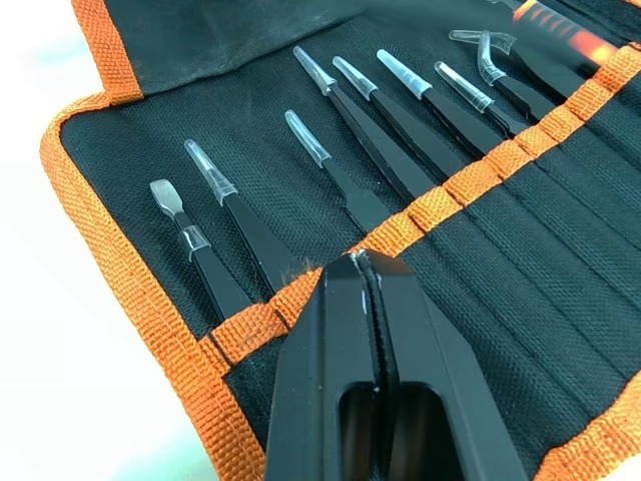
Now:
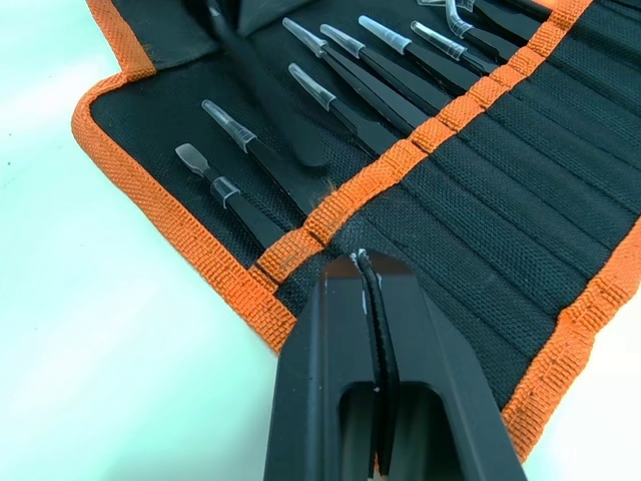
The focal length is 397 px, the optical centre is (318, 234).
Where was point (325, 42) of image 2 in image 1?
[333, 81]
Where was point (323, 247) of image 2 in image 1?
[288, 330]
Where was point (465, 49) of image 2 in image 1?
[492, 101]
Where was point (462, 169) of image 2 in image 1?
[463, 254]
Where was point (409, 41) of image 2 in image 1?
[428, 86]
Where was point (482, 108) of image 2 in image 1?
[499, 179]
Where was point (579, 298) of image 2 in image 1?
[578, 438]
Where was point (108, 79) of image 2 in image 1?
[88, 98]
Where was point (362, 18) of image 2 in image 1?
[381, 52]
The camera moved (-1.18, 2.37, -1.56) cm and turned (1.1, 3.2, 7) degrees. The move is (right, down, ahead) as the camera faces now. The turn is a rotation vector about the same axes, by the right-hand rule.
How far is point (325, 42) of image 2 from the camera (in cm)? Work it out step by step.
Same point in image 1: (333, 81)
Lens distortion: small
With the camera's turn undone = (333, 81) rotated by (-1.1, -3.2, -7) degrees = (293, 90)
Disparity in y = 90 − 42 = 48 px
Pixels from centre = 90 − 234 = -144 px
Depth = (focal length × move down − pixels from centre × move ahead) ÷ disparity = (397 × 2.37 − (-144) × (-1.56)) ÷ 48 = (940.89 − 224.64) ÷ 48 = 716.25 ÷ 48 = 14.9 cm
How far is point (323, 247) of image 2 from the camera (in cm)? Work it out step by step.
Same point in image 1: (288, 330)
Lens distortion: small
With the camera's turn undone = (288, 330) rotated by (-1.1, -3.2, -7) degrees = (278, 343)
Disparity in y = 343 − 247 = 96 px
Pixels from centre = 343 − 234 = 109 px
Depth = (focal length × move down − pixels from centre × move ahead) ÷ disparity = (397 × 2.37 − 109 × (-1.56)) ÷ 96 = (940.89 − (-170.04)) ÷ 96 = 1110.93 ÷ 96 = 11.6 cm
